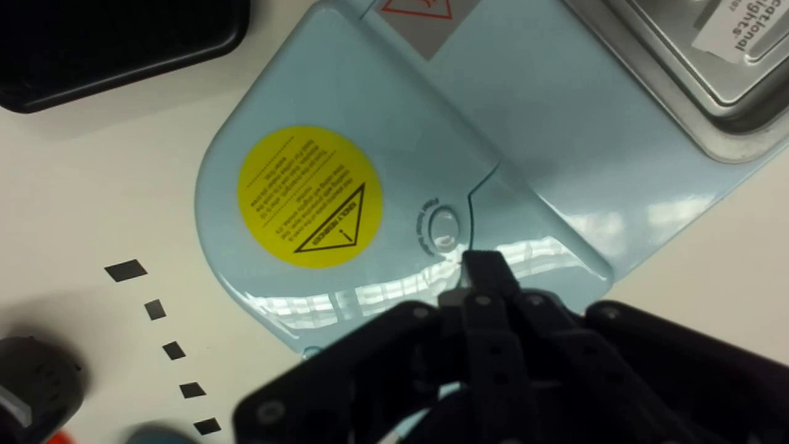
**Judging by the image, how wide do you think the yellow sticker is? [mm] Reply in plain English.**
64 mm or so.

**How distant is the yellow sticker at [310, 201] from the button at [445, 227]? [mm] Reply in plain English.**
The distance is about 60 mm.

